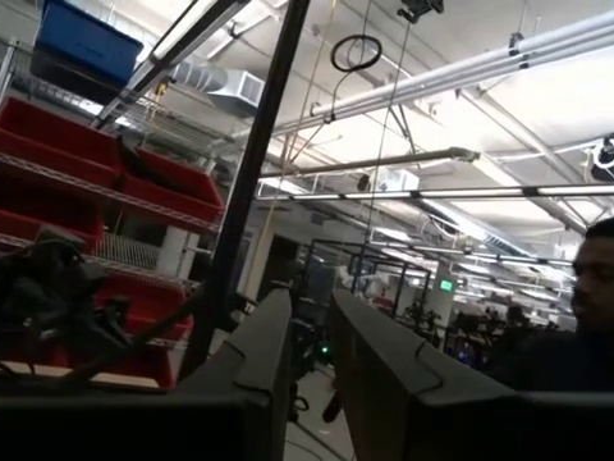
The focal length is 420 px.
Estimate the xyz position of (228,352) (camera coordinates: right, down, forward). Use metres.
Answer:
(-0.013, 0.021, 0.068)

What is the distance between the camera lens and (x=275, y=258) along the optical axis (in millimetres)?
4744

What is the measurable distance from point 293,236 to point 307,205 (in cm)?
41.2

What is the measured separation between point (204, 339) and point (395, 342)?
0.779 metres

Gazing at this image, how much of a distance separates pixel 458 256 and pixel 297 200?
202.3 cm

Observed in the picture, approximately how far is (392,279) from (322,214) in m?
1.097

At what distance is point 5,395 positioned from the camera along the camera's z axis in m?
0.565

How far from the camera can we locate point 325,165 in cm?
482.7

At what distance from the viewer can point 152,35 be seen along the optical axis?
10.081 feet

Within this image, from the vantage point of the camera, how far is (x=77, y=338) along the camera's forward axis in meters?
0.556

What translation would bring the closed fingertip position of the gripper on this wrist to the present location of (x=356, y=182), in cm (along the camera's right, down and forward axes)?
(57.0, -58.8, 487.4)

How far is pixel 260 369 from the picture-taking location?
63 millimetres

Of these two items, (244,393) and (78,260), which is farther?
(78,260)

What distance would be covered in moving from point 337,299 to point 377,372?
0.030 m

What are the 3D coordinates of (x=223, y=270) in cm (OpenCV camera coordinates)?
(-16.3, 7.8, 78.9)

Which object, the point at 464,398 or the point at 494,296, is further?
the point at 494,296

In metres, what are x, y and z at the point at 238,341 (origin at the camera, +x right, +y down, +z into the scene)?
(-0.012, 0.020, 0.073)

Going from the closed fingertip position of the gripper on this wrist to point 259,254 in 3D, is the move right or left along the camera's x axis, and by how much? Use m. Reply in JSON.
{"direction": "left", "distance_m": 0.555}

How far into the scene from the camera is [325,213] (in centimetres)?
500.4

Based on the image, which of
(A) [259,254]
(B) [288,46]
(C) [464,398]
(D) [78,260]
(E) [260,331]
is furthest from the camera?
(A) [259,254]

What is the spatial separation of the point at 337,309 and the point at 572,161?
4405 mm

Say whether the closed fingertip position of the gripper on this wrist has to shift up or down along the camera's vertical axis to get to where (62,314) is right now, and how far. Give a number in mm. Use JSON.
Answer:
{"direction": "down", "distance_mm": 94}

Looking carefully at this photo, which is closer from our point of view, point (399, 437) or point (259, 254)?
point (399, 437)

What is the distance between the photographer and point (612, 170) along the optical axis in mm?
3643

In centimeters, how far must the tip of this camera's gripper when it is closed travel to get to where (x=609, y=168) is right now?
434.9

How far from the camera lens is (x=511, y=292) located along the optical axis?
16.490ft

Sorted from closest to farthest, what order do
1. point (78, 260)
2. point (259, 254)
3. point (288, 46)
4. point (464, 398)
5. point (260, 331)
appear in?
1. point (464, 398)
2. point (260, 331)
3. point (78, 260)
4. point (288, 46)
5. point (259, 254)
